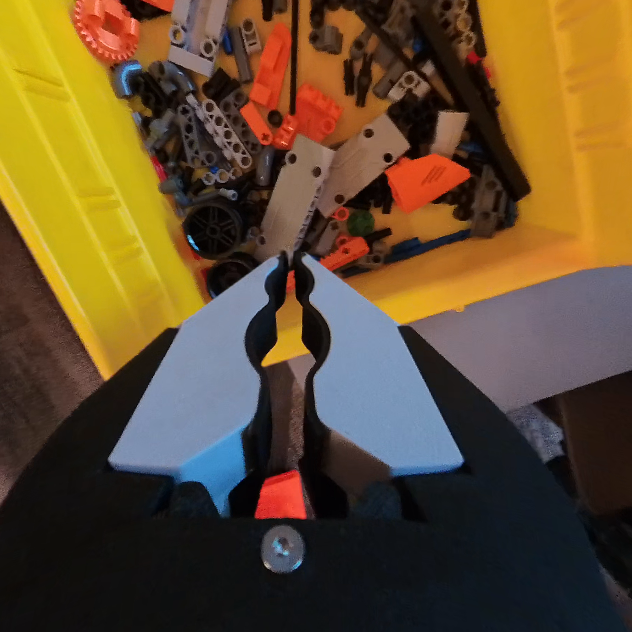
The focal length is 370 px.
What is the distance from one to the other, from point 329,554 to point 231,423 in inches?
1.15

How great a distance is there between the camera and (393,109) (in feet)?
0.59

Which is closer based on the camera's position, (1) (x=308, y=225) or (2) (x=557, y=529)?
(2) (x=557, y=529)

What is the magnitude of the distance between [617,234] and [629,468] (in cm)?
35.9

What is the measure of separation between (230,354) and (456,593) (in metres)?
0.06

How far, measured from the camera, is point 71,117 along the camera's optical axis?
0.14 metres

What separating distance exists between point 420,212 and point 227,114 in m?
0.12

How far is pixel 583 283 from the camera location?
0.760ft

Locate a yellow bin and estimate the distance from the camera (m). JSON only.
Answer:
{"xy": [10, 80], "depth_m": 0.119}

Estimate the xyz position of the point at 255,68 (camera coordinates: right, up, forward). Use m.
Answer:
(-0.033, 0.131, 0.184)

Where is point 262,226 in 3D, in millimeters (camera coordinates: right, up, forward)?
(-31, 51, 203)

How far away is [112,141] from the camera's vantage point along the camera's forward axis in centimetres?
16.4

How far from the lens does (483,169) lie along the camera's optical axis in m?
0.20

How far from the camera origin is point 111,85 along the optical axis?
17.4 centimetres

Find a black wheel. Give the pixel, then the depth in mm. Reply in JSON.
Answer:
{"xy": [213, 230], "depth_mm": 191}

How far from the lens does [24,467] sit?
1.16 metres

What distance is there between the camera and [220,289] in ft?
0.70

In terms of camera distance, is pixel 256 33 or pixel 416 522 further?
pixel 256 33
